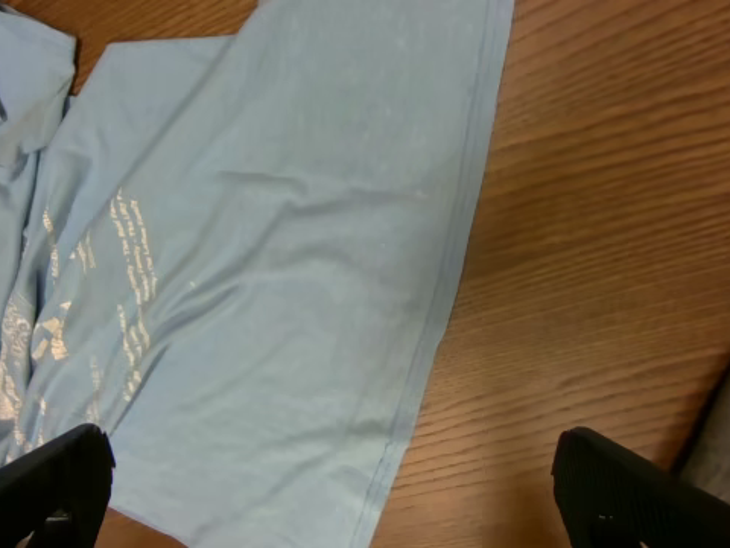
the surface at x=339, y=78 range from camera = 31.9 centimetres
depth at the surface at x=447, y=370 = 36.0 centimetres
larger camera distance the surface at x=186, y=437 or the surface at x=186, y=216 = The surface at x=186, y=437
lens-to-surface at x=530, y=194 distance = 31.8 centimetres
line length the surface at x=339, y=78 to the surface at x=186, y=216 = 15.3 centimetres
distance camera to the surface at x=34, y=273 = 40.5 centimetres
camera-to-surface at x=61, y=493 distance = 7.5 centimetres
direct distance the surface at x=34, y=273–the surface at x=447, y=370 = 35.5 centimetres
